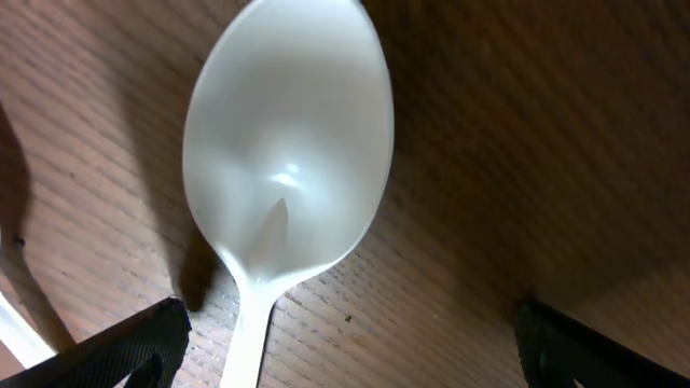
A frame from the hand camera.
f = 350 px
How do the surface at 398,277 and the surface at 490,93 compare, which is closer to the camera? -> the surface at 490,93
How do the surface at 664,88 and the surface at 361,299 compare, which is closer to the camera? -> the surface at 664,88
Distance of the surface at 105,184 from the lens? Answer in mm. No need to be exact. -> approximately 80 millimetres
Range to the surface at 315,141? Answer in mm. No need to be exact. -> approximately 69 millimetres
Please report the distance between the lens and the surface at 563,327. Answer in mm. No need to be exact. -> approximately 76 millimetres
